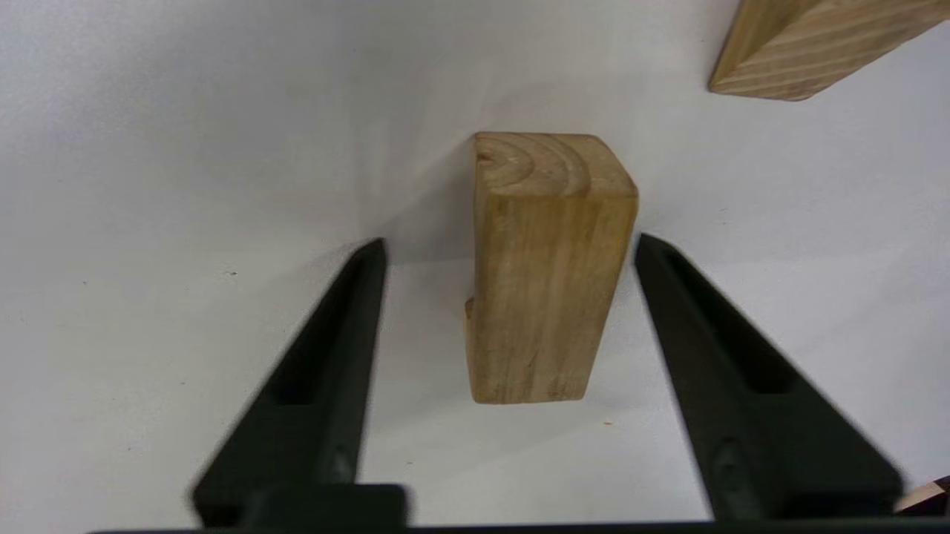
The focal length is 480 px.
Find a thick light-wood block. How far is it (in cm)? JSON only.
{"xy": [555, 190], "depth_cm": 8.8}
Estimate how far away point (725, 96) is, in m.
0.107
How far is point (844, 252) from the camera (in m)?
0.139
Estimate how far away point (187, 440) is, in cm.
16.6
